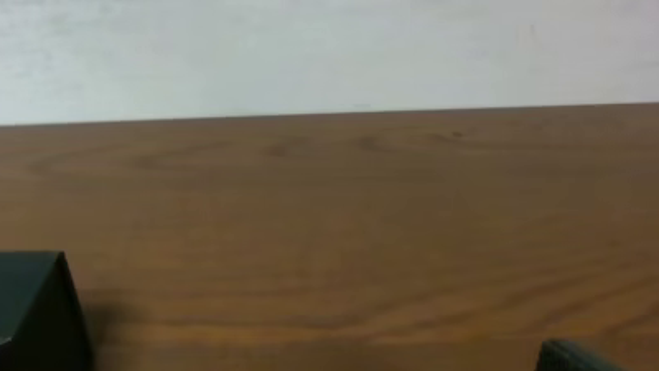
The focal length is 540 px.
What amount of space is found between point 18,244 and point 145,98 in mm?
246

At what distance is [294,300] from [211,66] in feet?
1.07

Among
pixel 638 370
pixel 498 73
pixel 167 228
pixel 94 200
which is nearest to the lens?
pixel 638 370

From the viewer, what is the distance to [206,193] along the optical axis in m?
0.47

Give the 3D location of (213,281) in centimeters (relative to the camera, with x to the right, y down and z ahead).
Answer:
(-8.2, 6.7, 36.8)

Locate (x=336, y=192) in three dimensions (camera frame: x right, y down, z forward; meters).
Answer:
(0.005, 0.006, 0.472)

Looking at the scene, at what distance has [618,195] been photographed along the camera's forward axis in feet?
1.56

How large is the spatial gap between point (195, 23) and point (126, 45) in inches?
3.14

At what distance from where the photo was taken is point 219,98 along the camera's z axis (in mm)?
599

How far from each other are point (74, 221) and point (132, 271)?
3.62 inches

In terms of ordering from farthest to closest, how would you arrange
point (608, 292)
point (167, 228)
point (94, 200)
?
point (94, 200) → point (167, 228) → point (608, 292)

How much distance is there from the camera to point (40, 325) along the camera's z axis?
0.779 feet

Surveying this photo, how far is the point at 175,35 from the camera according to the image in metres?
0.56

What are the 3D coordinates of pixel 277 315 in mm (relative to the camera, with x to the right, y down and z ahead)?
(-34, 83, 341)

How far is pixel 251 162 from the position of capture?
518mm

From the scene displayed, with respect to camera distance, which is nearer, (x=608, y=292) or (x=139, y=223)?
(x=608, y=292)

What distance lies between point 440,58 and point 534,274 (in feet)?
0.97

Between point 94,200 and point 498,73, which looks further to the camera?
point 498,73

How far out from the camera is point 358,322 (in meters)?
0.34

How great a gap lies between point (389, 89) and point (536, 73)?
6.44 inches

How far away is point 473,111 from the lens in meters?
0.63

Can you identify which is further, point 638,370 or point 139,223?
point 139,223

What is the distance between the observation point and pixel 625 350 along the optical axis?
0.33m
